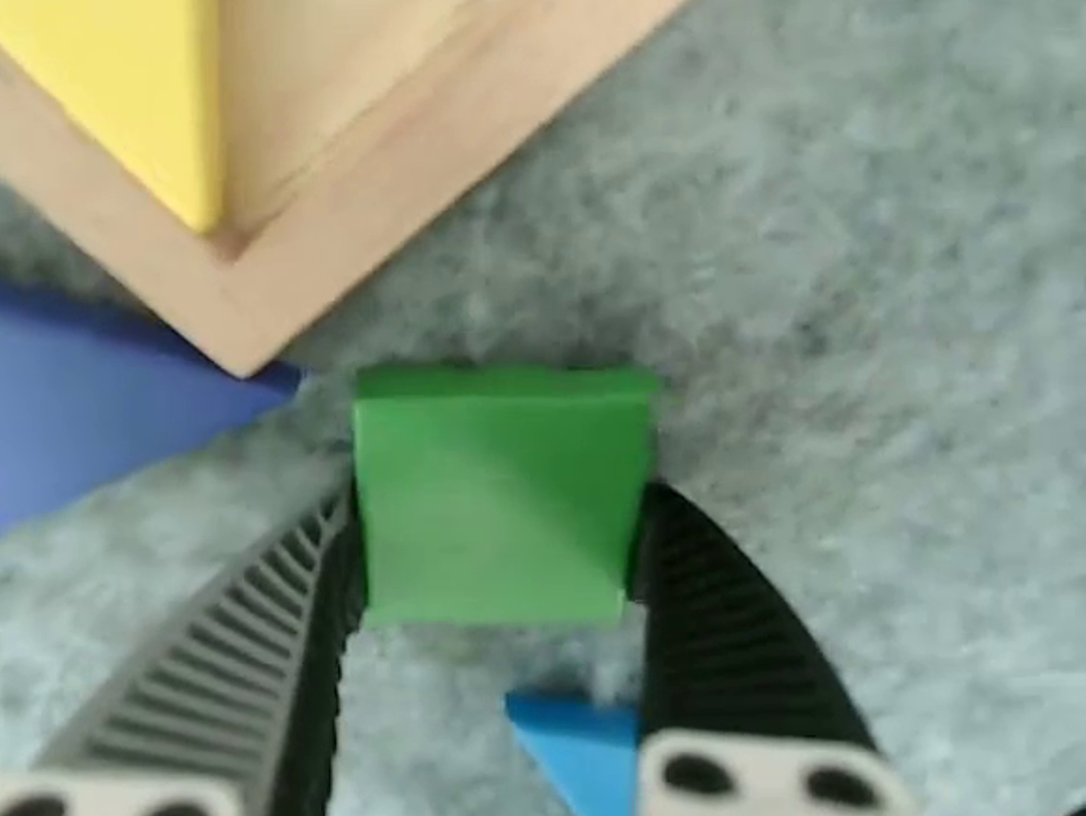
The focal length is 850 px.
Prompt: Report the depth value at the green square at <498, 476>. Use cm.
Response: Maybe 10.7 centimetres.

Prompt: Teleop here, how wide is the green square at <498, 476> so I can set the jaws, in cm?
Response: Probably around 3.6 centimetres.

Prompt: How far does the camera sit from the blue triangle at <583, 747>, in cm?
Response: 13.2 centimetres from the camera.

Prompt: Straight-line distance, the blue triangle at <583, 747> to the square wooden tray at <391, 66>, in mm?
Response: Just about 102 millimetres.

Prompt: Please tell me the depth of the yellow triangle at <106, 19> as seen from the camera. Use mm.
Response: Looks like 77 millimetres.

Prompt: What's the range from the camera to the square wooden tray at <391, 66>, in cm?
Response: Approximately 8.7 centimetres.

